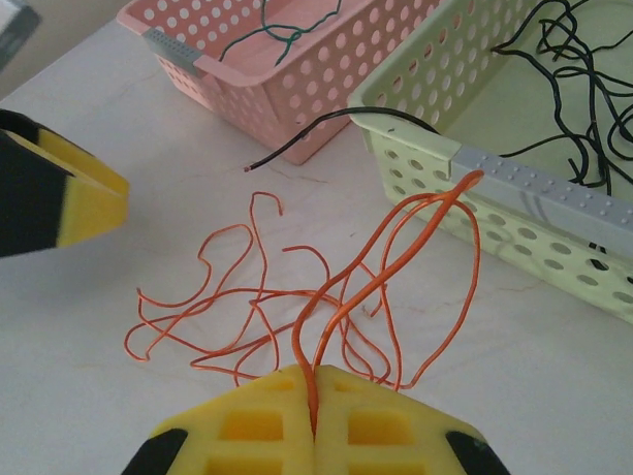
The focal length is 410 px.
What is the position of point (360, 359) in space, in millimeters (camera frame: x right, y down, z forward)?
(23, 63, 209)

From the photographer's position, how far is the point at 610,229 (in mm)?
133

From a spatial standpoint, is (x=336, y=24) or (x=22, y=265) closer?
(x=336, y=24)

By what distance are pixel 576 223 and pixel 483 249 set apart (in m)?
0.082

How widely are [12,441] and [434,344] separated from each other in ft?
0.824

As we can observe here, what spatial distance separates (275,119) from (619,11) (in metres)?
0.264

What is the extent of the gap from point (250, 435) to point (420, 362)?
146 mm

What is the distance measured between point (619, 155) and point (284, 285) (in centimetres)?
20.7

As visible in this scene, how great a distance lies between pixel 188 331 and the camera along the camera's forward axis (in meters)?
0.247

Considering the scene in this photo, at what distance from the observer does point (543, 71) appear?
0.916ft

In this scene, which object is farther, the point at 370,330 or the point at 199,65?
the point at 199,65

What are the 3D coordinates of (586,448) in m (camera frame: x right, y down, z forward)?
(0.111, 0.087, 0.167)

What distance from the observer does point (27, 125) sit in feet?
0.786

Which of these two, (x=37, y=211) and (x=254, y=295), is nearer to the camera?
(x=37, y=211)

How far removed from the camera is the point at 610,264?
0.524 feet

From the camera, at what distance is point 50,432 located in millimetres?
233

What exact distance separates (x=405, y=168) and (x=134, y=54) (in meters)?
0.416

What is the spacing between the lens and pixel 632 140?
0.231m

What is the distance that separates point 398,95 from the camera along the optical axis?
0.726 feet

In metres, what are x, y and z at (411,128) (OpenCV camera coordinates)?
(0.041, -0.047, 0.177)

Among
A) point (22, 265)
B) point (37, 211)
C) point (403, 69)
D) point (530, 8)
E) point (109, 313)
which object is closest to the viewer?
point (37, 211)

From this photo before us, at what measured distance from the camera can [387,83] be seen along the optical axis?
0.211 meters

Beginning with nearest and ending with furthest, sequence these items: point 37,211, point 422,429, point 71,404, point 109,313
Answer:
point 422,429
point 37,211
point 71,404
point 109,313
